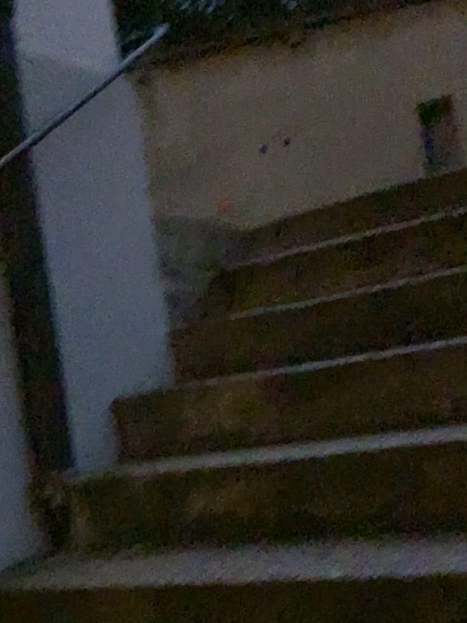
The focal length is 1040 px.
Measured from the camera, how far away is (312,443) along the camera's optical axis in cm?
215

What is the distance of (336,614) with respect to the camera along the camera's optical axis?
5.42 ft

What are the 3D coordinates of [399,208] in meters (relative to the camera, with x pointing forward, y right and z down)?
(3.13, 0.48, -0.30)

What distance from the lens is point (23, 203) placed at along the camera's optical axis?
2.52 metres

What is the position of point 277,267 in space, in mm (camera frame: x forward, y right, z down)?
(3204, 132, -133)

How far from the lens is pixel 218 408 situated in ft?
8.24

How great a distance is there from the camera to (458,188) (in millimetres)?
3059

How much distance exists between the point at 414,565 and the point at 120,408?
117cm

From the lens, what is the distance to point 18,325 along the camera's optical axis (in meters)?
2.46

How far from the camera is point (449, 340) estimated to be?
7.86 ft

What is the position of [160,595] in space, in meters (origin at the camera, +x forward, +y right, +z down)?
(1.86, -0.13, 0.52)

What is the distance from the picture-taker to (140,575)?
78.4 inches

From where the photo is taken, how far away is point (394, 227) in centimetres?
305
